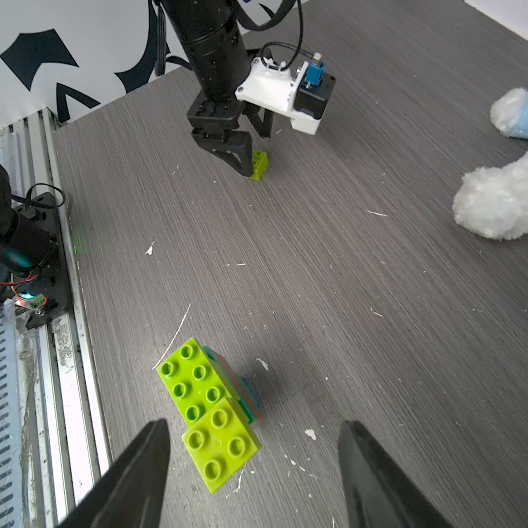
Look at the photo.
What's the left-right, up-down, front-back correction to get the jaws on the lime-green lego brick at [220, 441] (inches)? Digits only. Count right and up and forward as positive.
-0.9, -2.4, 1.6
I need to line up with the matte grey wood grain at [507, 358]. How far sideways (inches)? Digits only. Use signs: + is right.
9.0
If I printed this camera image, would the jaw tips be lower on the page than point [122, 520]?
no
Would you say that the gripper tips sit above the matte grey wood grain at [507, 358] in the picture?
no
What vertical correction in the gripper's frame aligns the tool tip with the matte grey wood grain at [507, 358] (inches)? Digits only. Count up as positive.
-4.1
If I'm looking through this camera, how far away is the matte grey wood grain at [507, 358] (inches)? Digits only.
10.8
